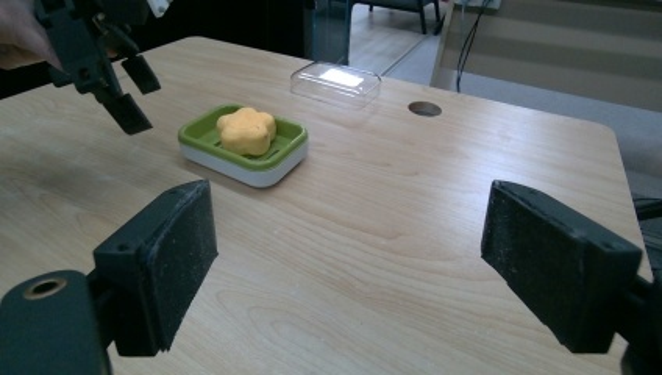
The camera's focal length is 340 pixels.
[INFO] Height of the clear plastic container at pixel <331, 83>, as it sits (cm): 2.5
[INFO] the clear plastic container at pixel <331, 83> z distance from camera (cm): 51.1
